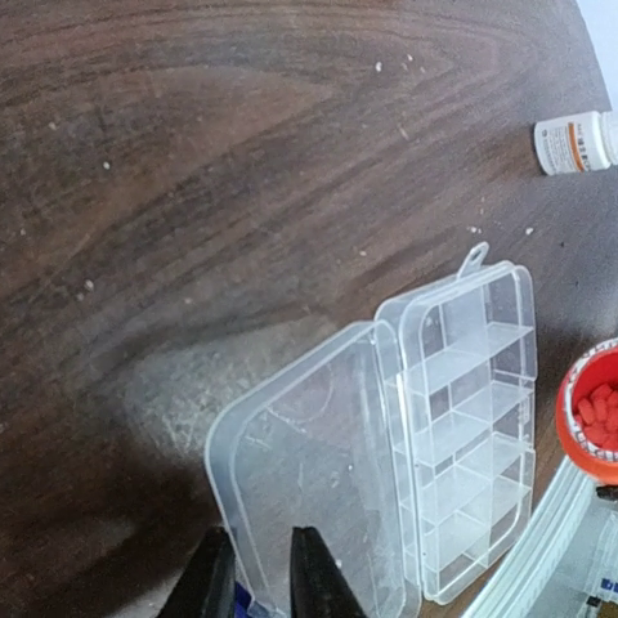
With zero at the image's left edge, would a horizontal ruler reading at the bottle located at (591, 140) exceed one at the lid located at (389, 443)?
yes
Suppose a hand passes sideways just in front of the lens, blocking the bottle located at (591, 140) later than the lid located at (389, 443). From which side, left or right, did it enter?
left
